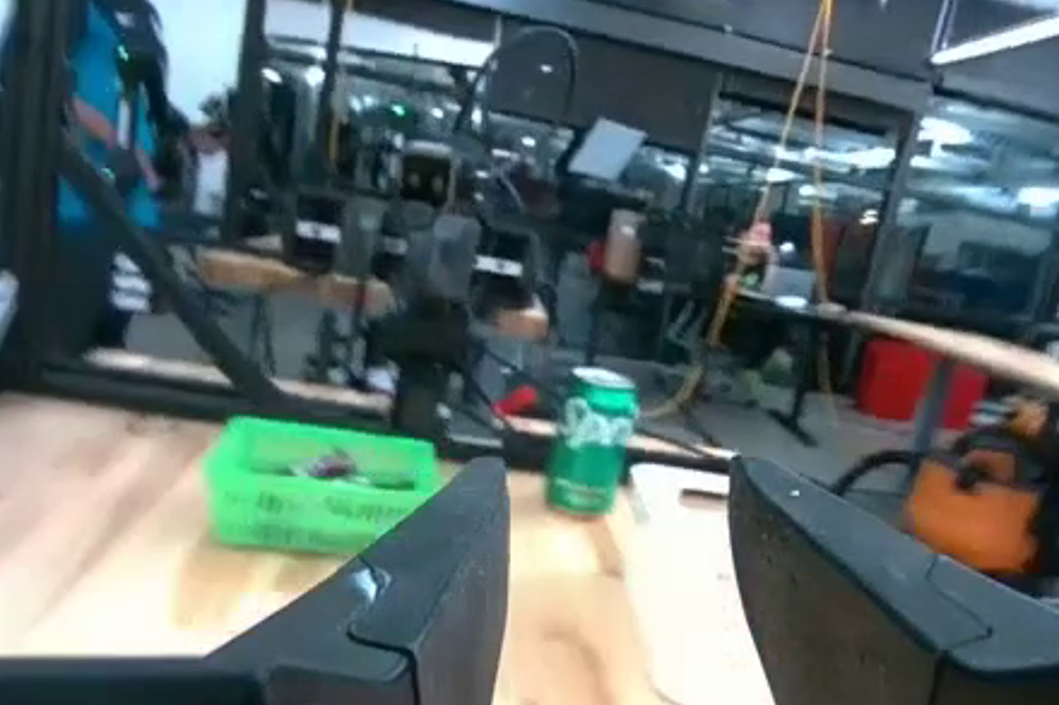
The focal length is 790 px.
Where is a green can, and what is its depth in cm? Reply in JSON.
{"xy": [598, 419], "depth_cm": 65.9}
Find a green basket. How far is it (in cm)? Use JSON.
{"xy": [275, 511], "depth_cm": 51.1}
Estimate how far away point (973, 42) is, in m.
4.668
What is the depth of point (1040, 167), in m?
4.899
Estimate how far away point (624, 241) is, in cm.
413.8
